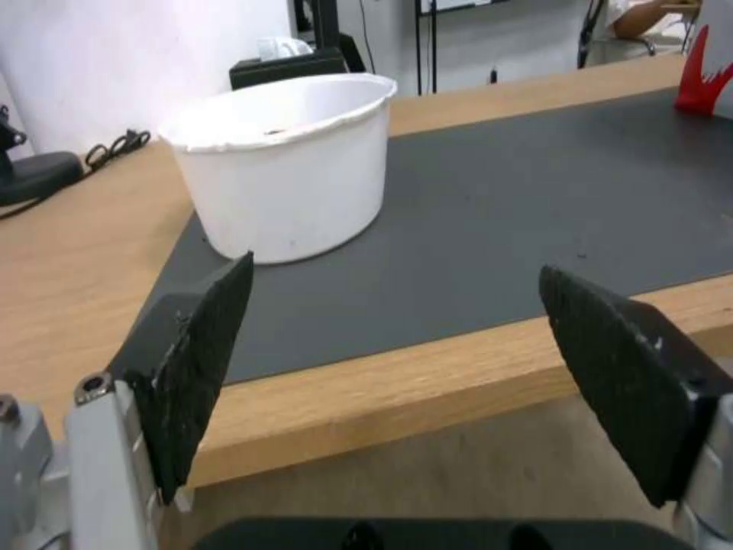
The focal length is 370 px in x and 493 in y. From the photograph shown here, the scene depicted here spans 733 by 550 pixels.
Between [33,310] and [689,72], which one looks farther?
[689,72]

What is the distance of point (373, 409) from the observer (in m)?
0.216

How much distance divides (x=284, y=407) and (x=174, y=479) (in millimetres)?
140

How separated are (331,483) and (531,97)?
90.9cm

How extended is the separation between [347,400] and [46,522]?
6.25 inches

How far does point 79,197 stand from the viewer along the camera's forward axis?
53.7 cm

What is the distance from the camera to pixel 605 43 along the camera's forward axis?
1.885 meters

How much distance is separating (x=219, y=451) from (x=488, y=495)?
3.255 ft

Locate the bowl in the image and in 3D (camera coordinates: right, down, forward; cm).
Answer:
[283,167], at (-6.2, -6.2, 28.2)

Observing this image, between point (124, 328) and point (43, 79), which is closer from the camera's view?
point (124, 328)

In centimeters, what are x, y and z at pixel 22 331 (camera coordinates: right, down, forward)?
(-28.5, 3.5, 30.5)

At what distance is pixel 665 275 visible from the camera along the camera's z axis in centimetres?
27.3

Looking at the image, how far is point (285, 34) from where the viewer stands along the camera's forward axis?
73.4 centimetres

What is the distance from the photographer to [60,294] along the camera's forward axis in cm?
34.2

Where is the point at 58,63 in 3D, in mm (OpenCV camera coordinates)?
(-573, -297, 685)

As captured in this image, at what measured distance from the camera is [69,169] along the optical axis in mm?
586

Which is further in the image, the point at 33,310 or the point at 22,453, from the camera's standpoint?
the point at 33,310

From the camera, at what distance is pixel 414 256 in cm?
32.3
